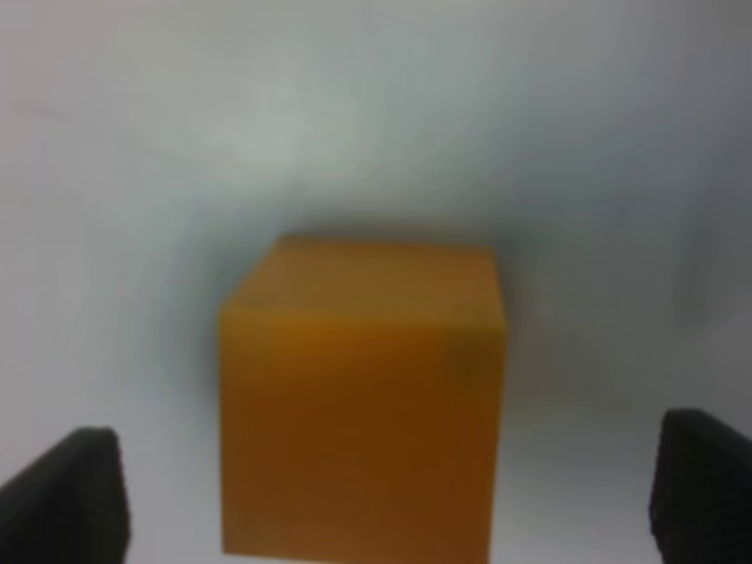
In the eye-in-hand camera, the up/down gap between the gripper's aim and the orange block is 2.2 centimeters up.
